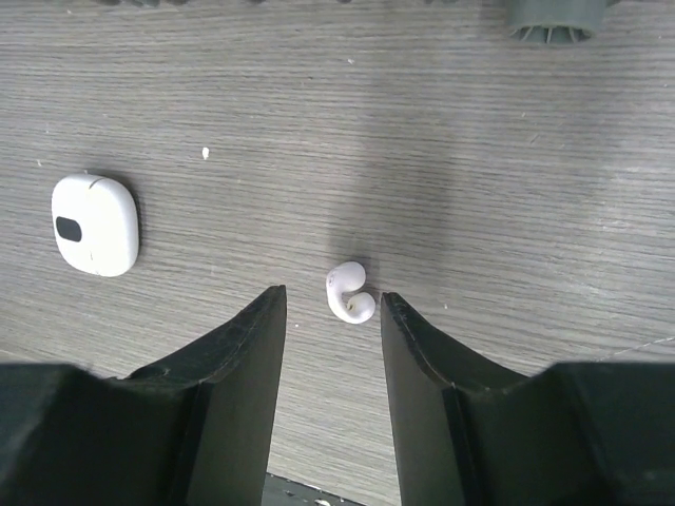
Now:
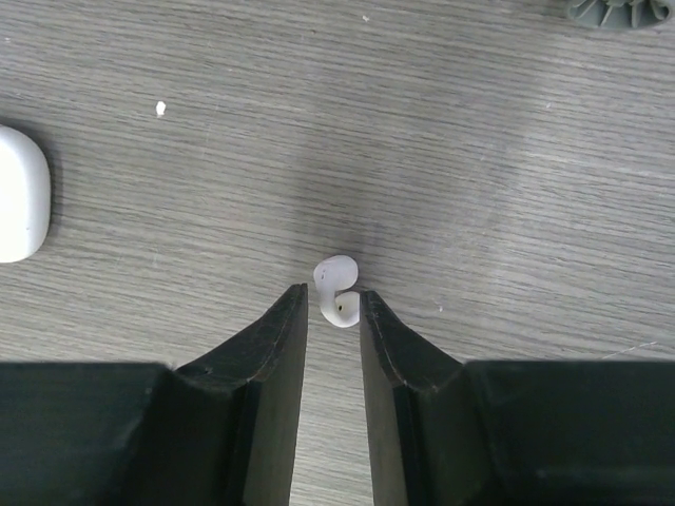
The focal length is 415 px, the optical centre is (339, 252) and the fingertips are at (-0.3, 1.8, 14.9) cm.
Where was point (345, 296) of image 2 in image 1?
[356, 296]
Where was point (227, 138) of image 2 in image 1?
[254, 171]
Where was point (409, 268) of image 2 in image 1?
[412, 270]
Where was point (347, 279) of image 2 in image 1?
[354, 282]
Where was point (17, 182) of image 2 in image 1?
[116, 216]
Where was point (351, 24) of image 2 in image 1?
[340, 68]
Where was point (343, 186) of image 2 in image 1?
[348, 202]
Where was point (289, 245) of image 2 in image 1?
[311, 254]
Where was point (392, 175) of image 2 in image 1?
[388, 190]
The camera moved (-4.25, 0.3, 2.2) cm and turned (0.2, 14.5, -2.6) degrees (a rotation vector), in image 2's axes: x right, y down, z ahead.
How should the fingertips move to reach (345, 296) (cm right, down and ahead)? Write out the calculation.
Same point in image 1: (356, 296)
Lens distortion: small
Corrected for the turn = (356, 296) rotated by (-0.2, -14.5, 2.6) degrees = (248, 297)
Disparity in x = 248 - 345 = -97 px
Pixels from centre = 248 - 339 = -91 px
Depth = (focal length * move right - pixels from centre * move ahead) / disparity = (415 * (-4.25) - (-91) * 2.2) / (-97) = (-1763.75 - (-200.2)) / (-97) = -1563.55 / (-97) = 16.1 cm
Right of the camera = (x - centre x) * depth / focal length = (345 - 339) * 16.1 / 415 = 0.2 cm
Down from the camera = (y - centre y) * depth / focal length = (296 - 252) * 16.1 / 415 = 1.7 cm
From the fingertips = (right, down, depth) - fingertips = (0.2, 1.7, 16.1) - (-0.3, 1.8, 14.9) = (0.5, -0.1, 1.2) cm
Between the fingers? maybe
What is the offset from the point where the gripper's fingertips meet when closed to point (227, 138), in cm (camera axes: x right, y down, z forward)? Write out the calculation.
Same point in image 1: (254, 171)
Lens distortion: small
Corrected for the turn = (254, 171) rotated by (-0.2, -14.5, 2.6) degrees = (140, 159)
Disparity in x = 140 - 227 = -87 px
Pixels from centre = 140 - 339 = -199 px
Depth = (focal length * move right - pixels from centre * move ahead) / disparity = (415 * (-4.25) - (-199) * 2.2) / (-87) = (-1763.75 - (-437.8)) / (-87) = -1325.95 / (-87) = 15.2 cm
Right of the camera = (x - centre x) * depth / focal length = (227 - 339) * 15.2 / 415 = -4.1 cm
Down from the camera = (y - centre y) * depth / focal length = (138 - 252) * 15.2 / 415 = -4.2 cm
From the fingertips = (right, down, depth) - fingertips = (-4.1, -4.2, 15.2) - (-0.3, 1.8, 14.9) = (-3.8, -6.0, 0.3) cm
Between the fingers? no
